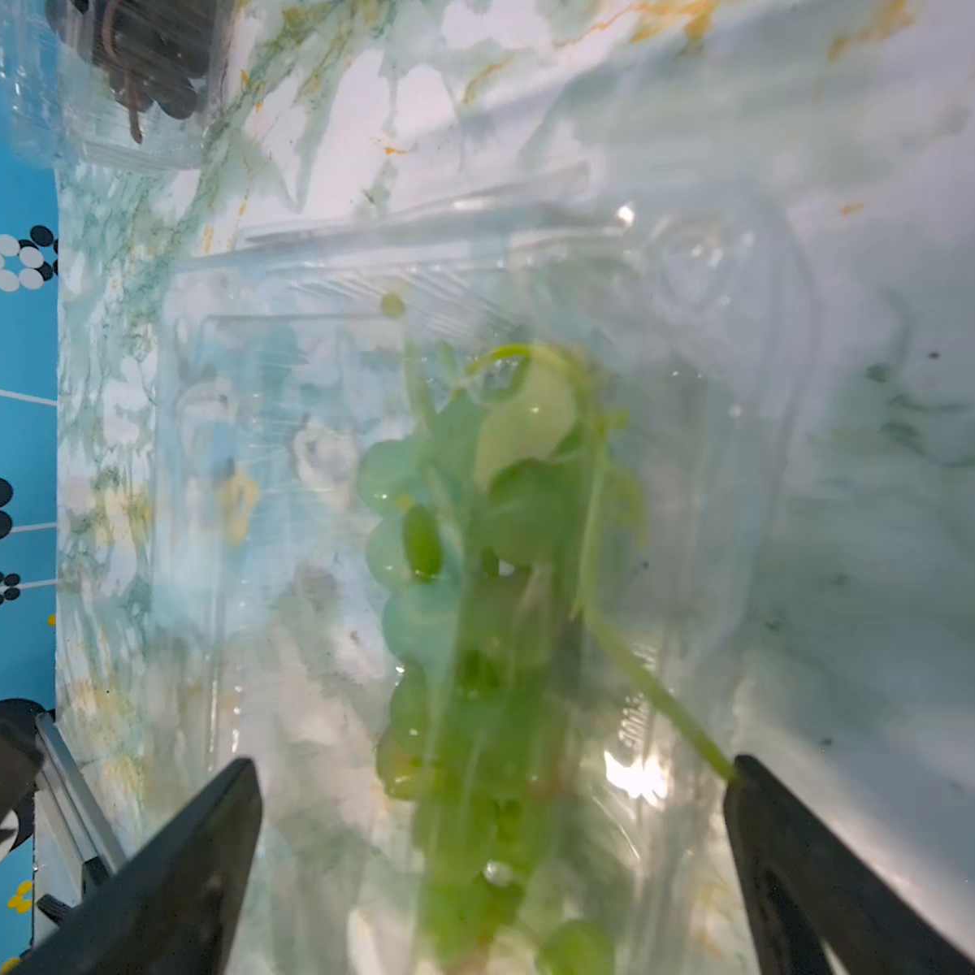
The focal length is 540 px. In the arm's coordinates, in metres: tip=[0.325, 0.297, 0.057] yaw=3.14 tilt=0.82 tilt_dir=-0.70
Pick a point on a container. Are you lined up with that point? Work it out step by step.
Container: pixel (504, 340)
Spot straight below the gripper: (607, 705)
Offset right in the image ≈ -0.029 m
Offset up in the image ≈ 0.087 m
Image right, in the arm's axes = (cos(yaw), sin(yaw)) = (cos(3.14), sin(3.14)) = (-1.000, 0.002)
Image up, in the arm's axes = (-sin(yaw), cos(yaw)) = (-0.002, -1.000)
Move = offset right × image right + offset up × image up = -0.029 × (-1.000, 0.002) + 0.087 × (-0.002, -1.000) = (0.029, -0.087) m
Goal = tip + move = (0.325, 0.297) + (0.029, -0.087) = (0.354, 0.210) m
Length of the move = √(0.029² + (-0.087)²) = 0.092 m
Lined up (within 0.02 m)? 0.092 ≥ 0.02, so no
